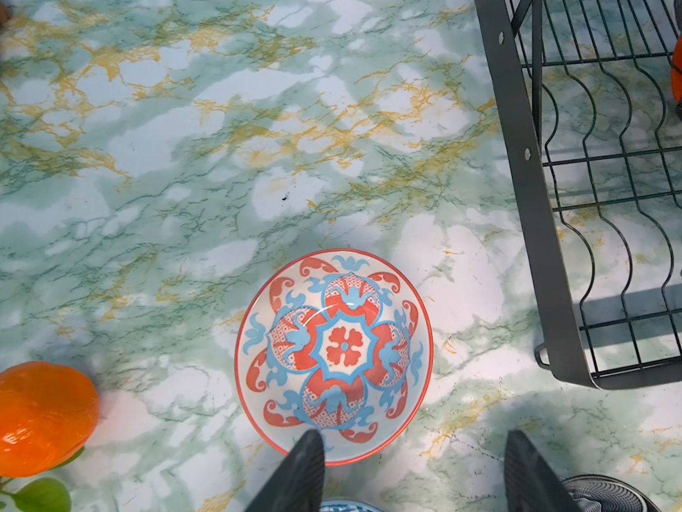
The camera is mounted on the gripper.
The spot at pixel x=216, y=215 is how far from the camera? Answer in inches. Use a full sentence. -> Looking through the camera, the spot at pixel x=216, y=215 is about 12.4 in away.
When you look at this picture and think about how far things are from the camera, which would you say is nearer, the spot at pixel x=506, y=40 or the spot at pixel x=635, y=511? Use a full sentence. -> Between the spot at pixel x=506, y=40 and the spot at pixel x=635, y=511, the lens is nearest to the spot at pixel x=635, y=511.
depth from camera for the spot at pixel x=387, y=187
Answer in inches. Use a full sentence. -> The camera sees the spot at pixel x=387, y=187 at a depth of 12.0 in.
What's the depth of the spot at pixel x=327, y=148 in this frame? Answer in inches. Use a full sentence. -> Along the camera's viewing axis, the spot at pixel x=327, y=148 is 12.5 in out.
What depth would a depth sensor at the camera report for the spot at pixel x=279, y=220? Answer in inches. Use a full sentence. -> From where the picture was taken, the spot at pixel x=279, y=220 is about 12.2 in away.
depth of the spot at pixel x=663, y=117
Answer in inches. Use a full sentence. -> Seen from the camera, the spot at pixel x=663, y=117 lies at a depth of 11.2 in.
What is the Euclidean distance between the spot at pixel x=279, y=220 and the spot at pixel x=216, y=215? Answer in inches. Use a full sentence. -> The segment joining the spot at pixel x=279, y=220 and the spot at pixel x=216, y=215 has a length of 2.0 in.
